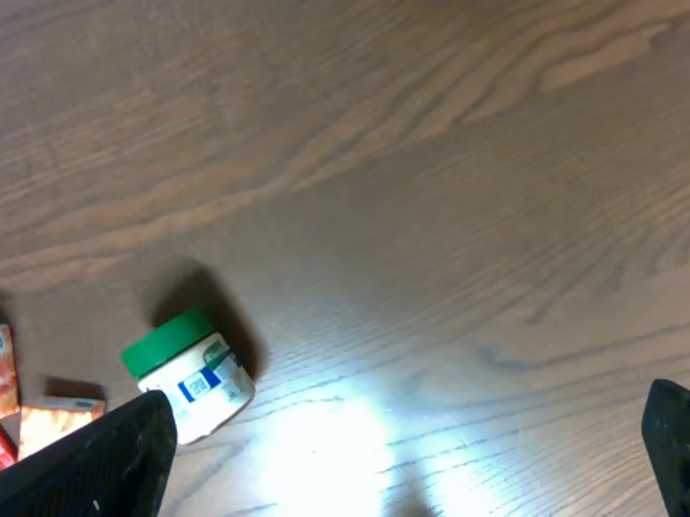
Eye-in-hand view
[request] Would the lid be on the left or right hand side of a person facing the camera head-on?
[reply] right
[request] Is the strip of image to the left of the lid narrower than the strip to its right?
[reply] yes
